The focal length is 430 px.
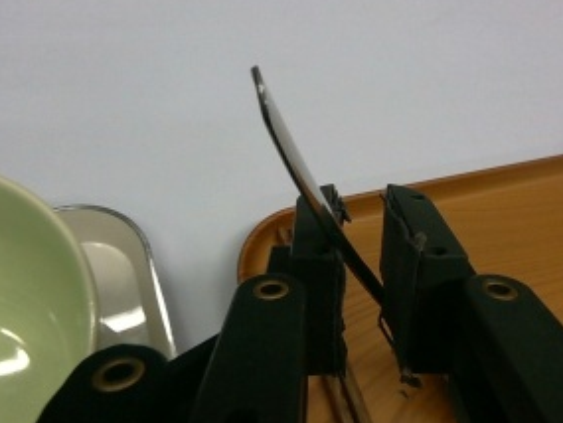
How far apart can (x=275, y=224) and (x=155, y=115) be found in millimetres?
98

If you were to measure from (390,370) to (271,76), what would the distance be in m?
0.19

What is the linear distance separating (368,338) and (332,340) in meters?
0.11

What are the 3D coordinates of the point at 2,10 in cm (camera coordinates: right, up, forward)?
(-16.8, 12.2, 27.4)

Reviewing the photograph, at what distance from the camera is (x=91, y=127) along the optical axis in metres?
0.23

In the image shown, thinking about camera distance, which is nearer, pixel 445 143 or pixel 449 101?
pixel 445 143

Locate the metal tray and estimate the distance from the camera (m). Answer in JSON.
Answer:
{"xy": [125, 269], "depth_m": 0.190}

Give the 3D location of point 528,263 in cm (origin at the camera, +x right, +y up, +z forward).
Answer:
(12.7, -2.7, 21.0)

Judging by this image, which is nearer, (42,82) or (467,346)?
(467,346)

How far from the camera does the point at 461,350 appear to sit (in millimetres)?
75

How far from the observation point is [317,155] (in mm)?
238

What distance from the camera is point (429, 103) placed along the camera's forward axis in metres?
0.27

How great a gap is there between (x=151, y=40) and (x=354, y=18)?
0.479 feet

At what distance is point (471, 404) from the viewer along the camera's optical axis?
0.228 ft

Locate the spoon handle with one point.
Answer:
[291,151]

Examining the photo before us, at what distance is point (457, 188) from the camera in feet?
0.74

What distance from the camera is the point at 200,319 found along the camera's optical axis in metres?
0.18

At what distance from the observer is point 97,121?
0.23 meters
